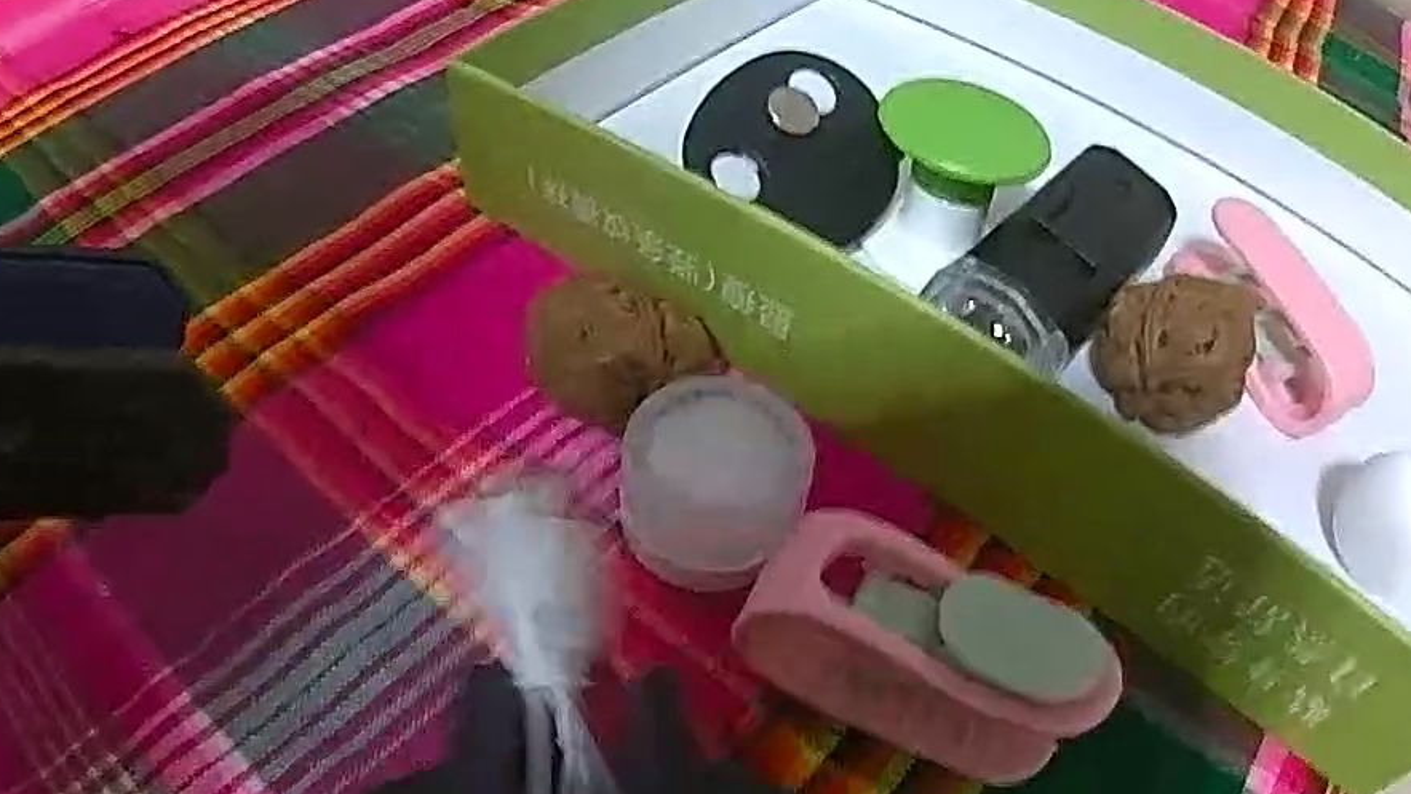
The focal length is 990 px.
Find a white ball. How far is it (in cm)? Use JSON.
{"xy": [1389, 523], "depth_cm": 12.0}
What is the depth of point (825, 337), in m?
0.145
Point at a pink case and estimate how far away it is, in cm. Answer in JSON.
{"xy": [1293, 315], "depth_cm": 14.2}
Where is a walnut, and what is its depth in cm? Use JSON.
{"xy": [1181, 350], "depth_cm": 13.7}
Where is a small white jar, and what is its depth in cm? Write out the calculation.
Position in the image: (713, 483)
Edges: (680, 587), (741, 377)
Span in pixels = sqrt((741 - 680)^2 + (587 - 377)^2) = 219 px
True span: about 3.1 cm
Distance from the camera = focal length * true span / span in pixels = 990 * 3.1 / 219 = 14.0 cm
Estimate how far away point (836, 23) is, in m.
0.245
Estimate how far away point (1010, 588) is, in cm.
11.5
